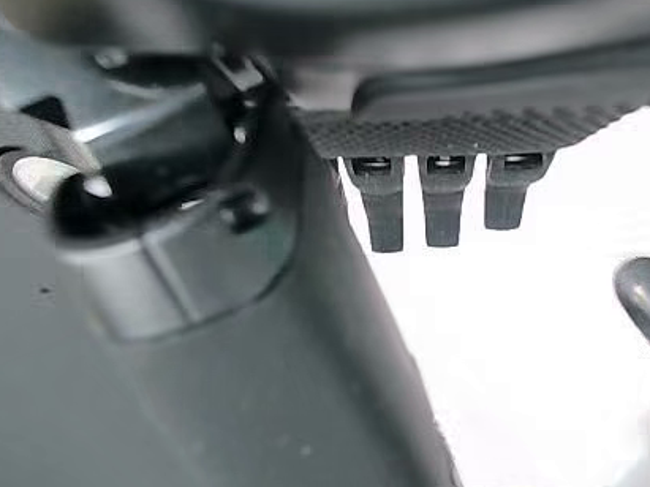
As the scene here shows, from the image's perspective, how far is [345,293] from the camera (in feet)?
0.211

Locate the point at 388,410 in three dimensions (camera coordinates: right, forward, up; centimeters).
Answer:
(1.0, 7.2, -2.6)

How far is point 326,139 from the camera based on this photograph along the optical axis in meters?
0.085

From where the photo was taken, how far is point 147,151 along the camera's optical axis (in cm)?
5.7

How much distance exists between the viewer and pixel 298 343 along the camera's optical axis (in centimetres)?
6.0

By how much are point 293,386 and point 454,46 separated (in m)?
0.046

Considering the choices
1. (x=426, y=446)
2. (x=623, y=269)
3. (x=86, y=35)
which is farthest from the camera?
(x=623, y=269)

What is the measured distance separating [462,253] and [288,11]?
590 millimetres

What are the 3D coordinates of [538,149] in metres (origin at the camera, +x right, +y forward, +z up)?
(0.041, 0.089, 0.018)

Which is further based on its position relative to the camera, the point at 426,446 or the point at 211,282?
the point at 426,446

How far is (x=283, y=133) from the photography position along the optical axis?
0.061m

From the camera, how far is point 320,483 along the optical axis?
68 millimetres

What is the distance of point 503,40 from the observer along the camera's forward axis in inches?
2.10

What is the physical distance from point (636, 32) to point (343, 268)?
4.4 centimetres

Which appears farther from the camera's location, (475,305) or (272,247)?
(475,305)

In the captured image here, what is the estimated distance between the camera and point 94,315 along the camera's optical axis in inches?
2.25

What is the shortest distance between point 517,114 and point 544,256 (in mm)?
545

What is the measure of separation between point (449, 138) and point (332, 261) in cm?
3.8

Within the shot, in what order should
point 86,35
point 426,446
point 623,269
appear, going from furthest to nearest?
point 623,269 > point 426,446 > point 86,35

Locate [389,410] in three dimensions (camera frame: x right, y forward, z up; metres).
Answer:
(0.010, 0.072, -0.027)

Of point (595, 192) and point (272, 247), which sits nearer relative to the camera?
point (272, 247)

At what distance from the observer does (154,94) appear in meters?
0.056

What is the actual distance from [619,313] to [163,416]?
57.7 centimetres
